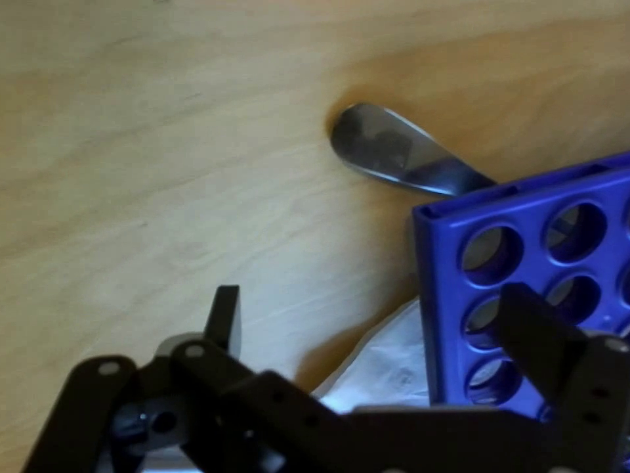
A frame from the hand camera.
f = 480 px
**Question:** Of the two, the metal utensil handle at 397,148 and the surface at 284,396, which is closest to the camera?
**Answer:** the surface at 284,396

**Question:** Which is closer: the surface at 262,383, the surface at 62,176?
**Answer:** the surface at 262,383

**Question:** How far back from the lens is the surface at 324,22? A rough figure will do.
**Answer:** ~7 in

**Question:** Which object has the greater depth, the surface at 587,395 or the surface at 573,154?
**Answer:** the surface at 573,154

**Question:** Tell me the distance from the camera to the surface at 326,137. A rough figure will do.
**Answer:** ~7 in

